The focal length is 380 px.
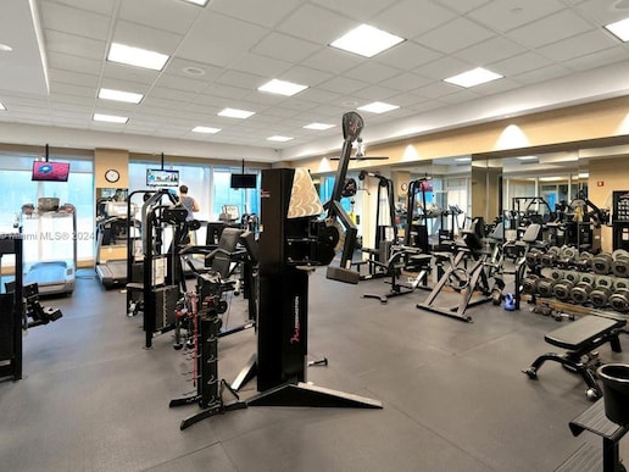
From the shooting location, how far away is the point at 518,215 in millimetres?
7732

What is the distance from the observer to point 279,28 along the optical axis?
3959 millimetres

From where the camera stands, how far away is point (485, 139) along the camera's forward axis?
6.57 m

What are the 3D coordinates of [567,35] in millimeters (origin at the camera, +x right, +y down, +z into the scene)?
(2716, -2144, 3941)

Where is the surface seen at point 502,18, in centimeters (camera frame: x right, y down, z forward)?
(185, -213, 363)

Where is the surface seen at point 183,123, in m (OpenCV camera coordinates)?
(-2.90, -2.50, 8.55)

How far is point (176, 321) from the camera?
4400 millimetres

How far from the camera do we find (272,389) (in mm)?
2995

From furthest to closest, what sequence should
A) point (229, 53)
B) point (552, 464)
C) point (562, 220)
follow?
point (562, 220)
point (229, 53)
point (552, 464)

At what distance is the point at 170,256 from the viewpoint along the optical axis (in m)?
4.65

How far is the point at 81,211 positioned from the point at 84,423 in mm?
8950

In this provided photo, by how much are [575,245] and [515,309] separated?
5.34ft

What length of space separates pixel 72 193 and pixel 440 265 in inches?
367

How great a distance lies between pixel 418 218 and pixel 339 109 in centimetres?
281

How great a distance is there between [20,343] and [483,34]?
545 cm

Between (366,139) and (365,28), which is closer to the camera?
(365,28)

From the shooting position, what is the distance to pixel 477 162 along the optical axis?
708 centimetres

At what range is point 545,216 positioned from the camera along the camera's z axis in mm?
7392

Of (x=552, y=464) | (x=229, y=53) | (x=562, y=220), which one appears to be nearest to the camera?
(x=552, y=464)

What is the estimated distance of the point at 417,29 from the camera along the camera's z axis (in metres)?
3.92

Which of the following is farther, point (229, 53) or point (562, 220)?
point (562, 220)

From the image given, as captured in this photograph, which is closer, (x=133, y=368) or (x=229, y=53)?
(x=133, y=368)

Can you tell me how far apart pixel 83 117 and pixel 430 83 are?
22.6ft
